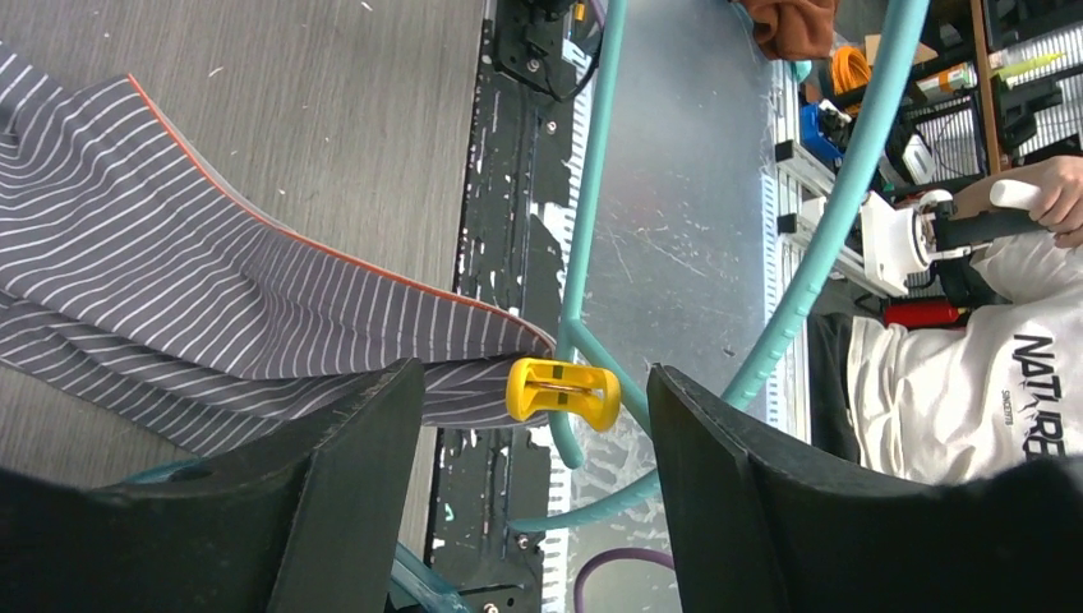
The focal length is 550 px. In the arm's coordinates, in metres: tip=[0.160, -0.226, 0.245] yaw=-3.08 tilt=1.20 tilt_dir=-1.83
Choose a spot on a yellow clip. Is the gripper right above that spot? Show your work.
Yellow clip: pixel (551, 386)
Spot straight below the gripper: (531, 375)
Error right in the image ≈ 0.003 m
Error up in the image ≈ -0.002 m
Image right, in the arm's axes = (cos(yaw), sin(yaw)) = (cos(-3.08), sin(-3.08)) = (-0.998, -0.062)
Image up, in the arm's axes = (-sin(yaw), cos(yaw)) = (0.062, -0.998)
Move = error right * image right + error up * image up = 0.003 * (-0.998, -0.062) + (-0.002) * (0.062, -0.998) = (-0.003, 0.002) m
Goal = tip + move = (0.160, -0.226) + (-0.003, 0.002) = (0.157, -0.224) m
Length of the move = sqrt((-0.003)^2 + 0.002^2) = 0.004 m
Lined up (within 0.02 m)? 0.004 < 0.02, so yes
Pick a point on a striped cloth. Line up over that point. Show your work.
Striped cloth: pixel (193, 318)
Spot straight below the gripper: (531, 375)
Error right in the image ≈ -0.052 m
Error up in the image ≈ 0.044 m
Image right, in the arm's axes = (cos(yaw), sin(yaw)) = (cos(-3.08), sin(-3.08)) = (-0.998, -0.062)
Image up, in the arm's axes = (-sin(yaw), cos(yaw)) = (0.062, -0.998)
Move = error right * image right + error up * image up = -0.052 * (-0.998, -0.062) + 0.044 * (0.062, -0.998) = (0.055, -0.041) m
Goal = tip + move = (0.160, -0.226) + (0.055, -0.041) = (0.215, -0.267) m
Length of the move = sqrt(0.055^2 + (-0.041)^2) = 0.069 m
Lined up to begin with (within 0.02 m)? 0.069 >= 0.02, so no
